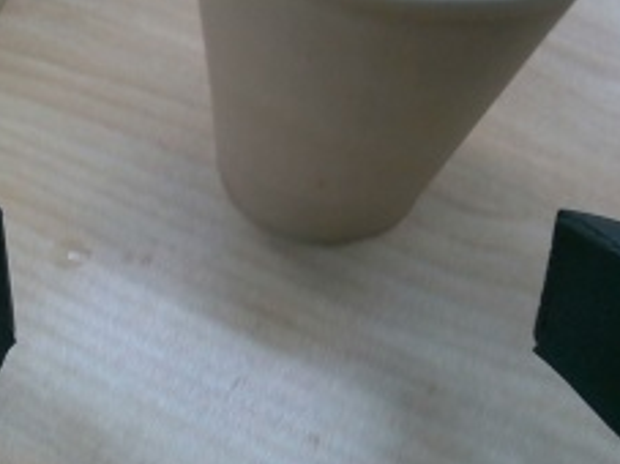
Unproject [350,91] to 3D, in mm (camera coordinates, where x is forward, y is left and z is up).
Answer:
(93, -6, 22)

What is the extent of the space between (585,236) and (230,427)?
7.7 centimetres

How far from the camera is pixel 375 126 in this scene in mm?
102

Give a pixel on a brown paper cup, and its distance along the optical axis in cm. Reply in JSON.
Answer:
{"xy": [381, 72], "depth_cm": 8.8}

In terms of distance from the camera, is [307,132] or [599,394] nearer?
[599,394]

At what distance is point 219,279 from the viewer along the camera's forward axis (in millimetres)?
140

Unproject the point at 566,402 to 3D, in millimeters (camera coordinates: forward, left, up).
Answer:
(139, -54, -36)

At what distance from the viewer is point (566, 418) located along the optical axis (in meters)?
0.137

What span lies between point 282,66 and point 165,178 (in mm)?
68

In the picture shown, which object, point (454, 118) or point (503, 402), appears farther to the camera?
point (503, 402)

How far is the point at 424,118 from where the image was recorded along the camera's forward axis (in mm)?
102

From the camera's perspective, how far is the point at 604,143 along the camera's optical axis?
0.177 meters

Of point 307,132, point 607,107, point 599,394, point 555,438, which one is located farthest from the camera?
point 607,107

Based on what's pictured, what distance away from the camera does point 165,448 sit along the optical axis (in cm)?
12.0

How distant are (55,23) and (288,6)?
0.410ft

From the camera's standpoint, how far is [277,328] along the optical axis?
13.6cm

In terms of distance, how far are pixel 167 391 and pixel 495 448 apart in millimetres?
69

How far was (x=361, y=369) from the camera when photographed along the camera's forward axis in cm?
13.5
